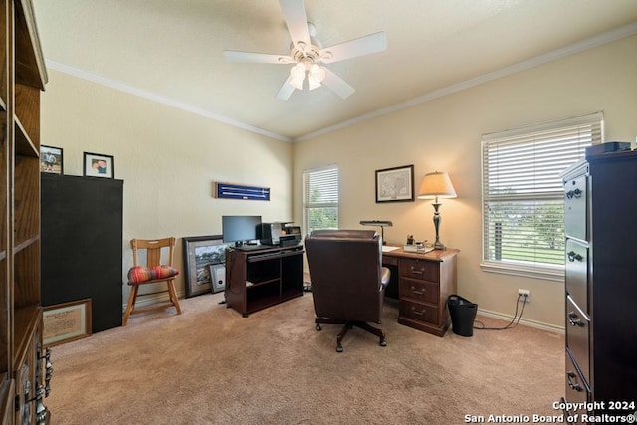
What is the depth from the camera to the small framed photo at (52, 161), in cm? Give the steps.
Edges: (51, 146), (51, 173)
Real span across the view ≈ 27.0 cm
Span in pixels = 173 - 146 = 27 px
Focal length ≈ 240 px
Depth = focal length · real span / span in pixels = 240 · 27.0 / 27 = 240.0 cm
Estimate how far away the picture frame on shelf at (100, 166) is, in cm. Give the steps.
Edges: (83, 165), (114, 165)
Real span across the view ≈ 35.5 cm
Span in pixels = 114 - 83 = 31 px
Depth = focal length · real span / span in pixels = 240 · 35.5 / 31 = 274.8 cm
